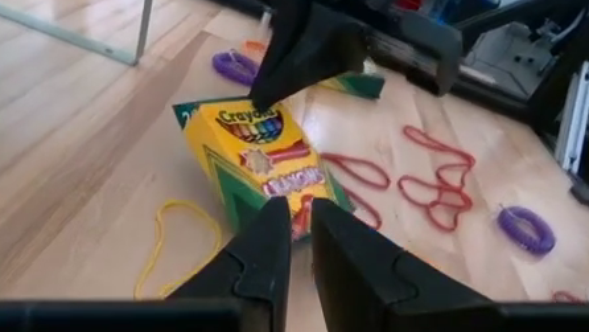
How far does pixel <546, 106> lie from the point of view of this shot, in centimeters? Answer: It's about 62.1 cm away.
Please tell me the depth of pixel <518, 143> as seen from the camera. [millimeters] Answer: It's 563 mm away.
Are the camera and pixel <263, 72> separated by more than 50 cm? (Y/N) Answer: N
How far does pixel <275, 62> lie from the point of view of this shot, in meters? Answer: 0.274 m, roughly.
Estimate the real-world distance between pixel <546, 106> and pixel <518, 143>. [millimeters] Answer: Close to 105 mm.
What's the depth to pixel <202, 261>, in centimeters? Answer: Pixel <202, 261> sits about 23.3 cm away.
